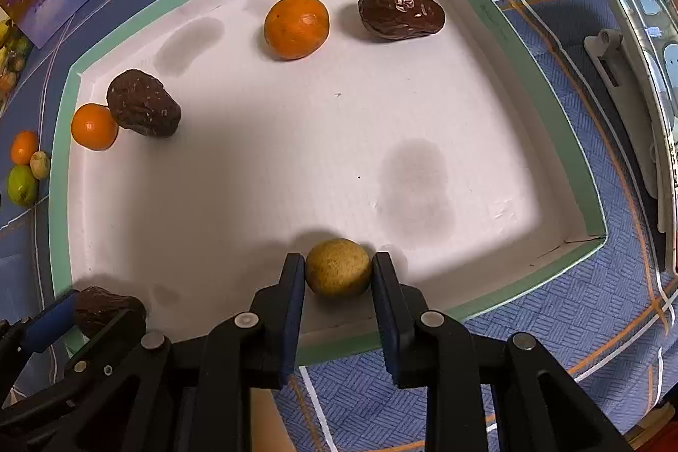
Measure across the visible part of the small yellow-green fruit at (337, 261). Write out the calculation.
True size ~ 2.3 cm
Endpoints: (337, 238), (337, 297)
Size in pixels = 297 - 238 = 59 px
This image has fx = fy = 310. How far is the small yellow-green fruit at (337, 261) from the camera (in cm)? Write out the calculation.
Distance from the camera = focal length * true size / size in pixels = 310 * 2.3 / 59 = 12.1 cm
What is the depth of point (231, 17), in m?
0.182
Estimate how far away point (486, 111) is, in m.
0.136
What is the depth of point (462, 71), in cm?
14.3
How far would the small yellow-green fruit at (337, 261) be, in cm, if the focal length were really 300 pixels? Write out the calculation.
Distance from the camera = focal length * true size / size in pixels = 300 * 2.3 / 59 = 11.7 cm
